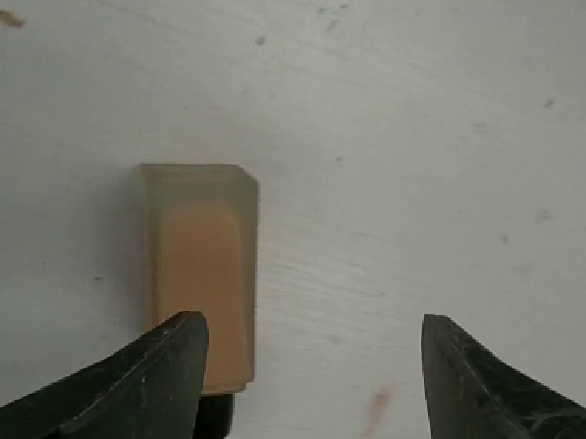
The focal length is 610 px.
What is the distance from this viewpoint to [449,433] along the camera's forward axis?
0.106m

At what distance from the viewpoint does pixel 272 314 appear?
221mm

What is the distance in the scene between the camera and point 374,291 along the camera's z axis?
230mm

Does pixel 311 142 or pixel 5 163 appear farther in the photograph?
pixel 311 142

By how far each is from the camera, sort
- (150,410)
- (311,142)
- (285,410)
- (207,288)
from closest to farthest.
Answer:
(150,410) → (207,288) → (311,142) → (285,410)

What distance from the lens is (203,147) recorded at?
0.656 ft

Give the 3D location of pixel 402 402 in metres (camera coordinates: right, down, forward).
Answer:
(0.046, 0.077, 0.247)

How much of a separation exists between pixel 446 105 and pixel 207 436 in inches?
5.61

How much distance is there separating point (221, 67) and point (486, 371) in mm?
133

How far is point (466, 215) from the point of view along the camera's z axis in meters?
0.234

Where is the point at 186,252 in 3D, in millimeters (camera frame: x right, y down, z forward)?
(-30, 10, 173)

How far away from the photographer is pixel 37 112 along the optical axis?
184 millimetres

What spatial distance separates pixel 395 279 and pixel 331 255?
29 mm

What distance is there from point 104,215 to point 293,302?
72mm

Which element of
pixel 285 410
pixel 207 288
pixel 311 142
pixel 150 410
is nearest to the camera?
pixel 150 410

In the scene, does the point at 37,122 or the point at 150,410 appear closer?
the point at 150,410

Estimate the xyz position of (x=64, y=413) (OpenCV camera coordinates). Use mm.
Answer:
(-32, 27, 85)

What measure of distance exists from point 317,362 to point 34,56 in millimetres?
140

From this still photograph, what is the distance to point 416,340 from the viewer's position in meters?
0.240

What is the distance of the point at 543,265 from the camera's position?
25.1cm

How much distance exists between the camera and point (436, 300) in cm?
24.0

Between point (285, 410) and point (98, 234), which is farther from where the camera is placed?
point (285, 410)

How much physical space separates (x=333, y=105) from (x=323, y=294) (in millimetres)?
68
